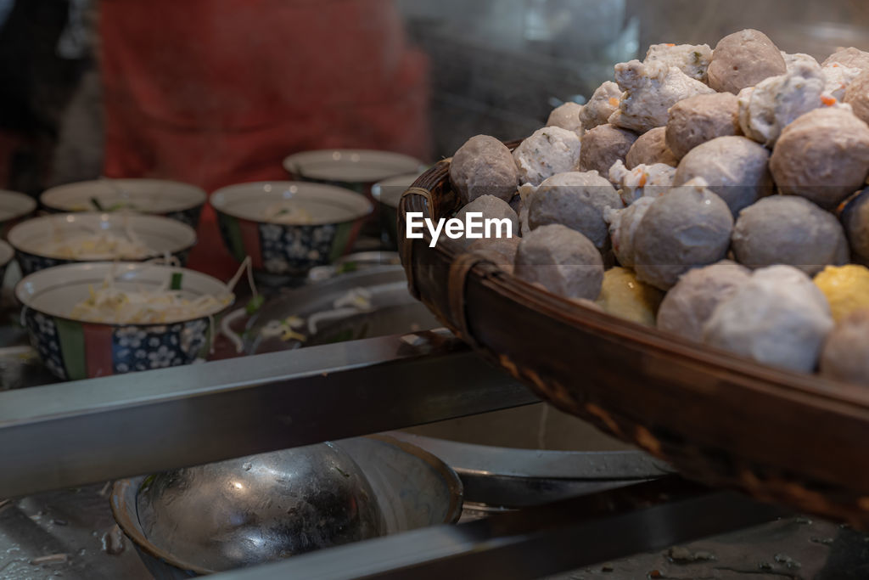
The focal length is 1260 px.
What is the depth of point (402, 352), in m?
0.512
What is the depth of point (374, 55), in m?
1.408
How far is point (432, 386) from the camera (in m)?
0.519
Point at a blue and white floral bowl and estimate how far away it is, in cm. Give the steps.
Pixel: (115, 336)
Endpoints: (24, 319), (217, 321)
Size in pixels = √((217 - 24)² + (321 - 319)²) = 193 px
True size ≈ 11.0 cm
Depth = focal length · true size / size in pixels = 1260 · 11.0 / 193 = 71.8 cm
